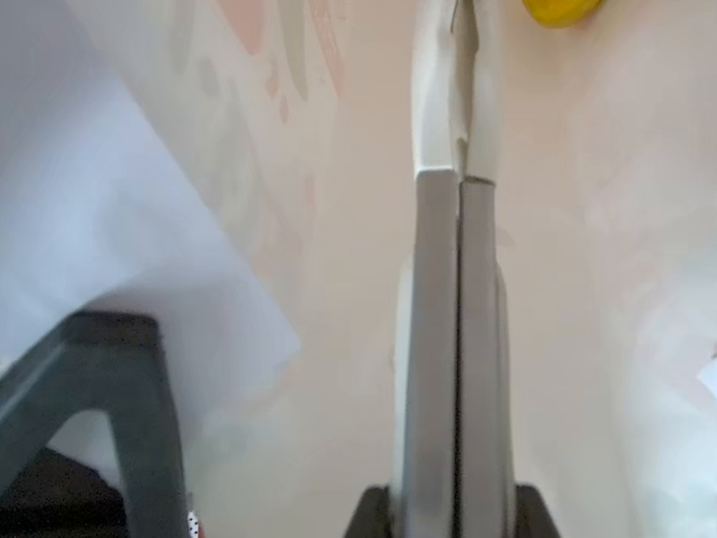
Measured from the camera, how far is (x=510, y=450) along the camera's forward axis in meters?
0.081

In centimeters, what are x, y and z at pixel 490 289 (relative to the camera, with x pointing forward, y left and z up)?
(8.9, -2.3, -0.3)

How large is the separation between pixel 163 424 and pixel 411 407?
5.3 centimetres

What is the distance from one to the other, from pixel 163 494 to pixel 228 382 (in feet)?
0.074

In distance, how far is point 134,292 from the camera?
0.102m

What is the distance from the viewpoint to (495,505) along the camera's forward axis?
0.251 ft

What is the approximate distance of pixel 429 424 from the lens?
81 millimetres

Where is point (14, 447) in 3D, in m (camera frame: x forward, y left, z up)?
(0.105, 0.056, -0.027)

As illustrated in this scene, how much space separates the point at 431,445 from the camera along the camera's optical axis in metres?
0.080

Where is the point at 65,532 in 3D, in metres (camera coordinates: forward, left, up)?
(0.131, 0.060, -0.051)

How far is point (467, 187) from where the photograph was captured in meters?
0.098

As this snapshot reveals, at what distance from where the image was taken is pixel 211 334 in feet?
0.379

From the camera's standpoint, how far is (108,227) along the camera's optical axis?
0.307 ft

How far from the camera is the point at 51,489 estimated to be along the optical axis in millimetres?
134
